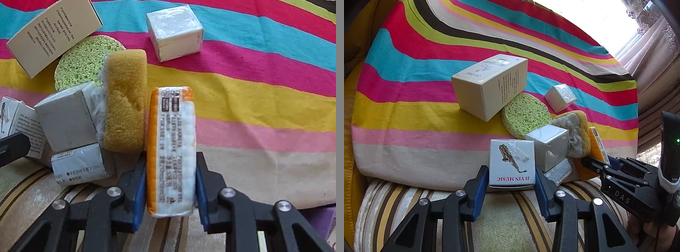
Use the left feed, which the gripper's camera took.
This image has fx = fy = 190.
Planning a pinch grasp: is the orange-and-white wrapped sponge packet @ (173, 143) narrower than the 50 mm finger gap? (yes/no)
Yes.
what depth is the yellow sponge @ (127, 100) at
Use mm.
Around 105 mm.
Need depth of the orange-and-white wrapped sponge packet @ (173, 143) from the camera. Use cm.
Around 9.7 cm.
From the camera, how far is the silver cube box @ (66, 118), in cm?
Around 11.5 cm.
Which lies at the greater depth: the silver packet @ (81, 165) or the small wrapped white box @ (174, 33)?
The small wrapped white box.
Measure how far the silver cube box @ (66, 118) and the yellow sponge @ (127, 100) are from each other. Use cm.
Around 5.0 cm.
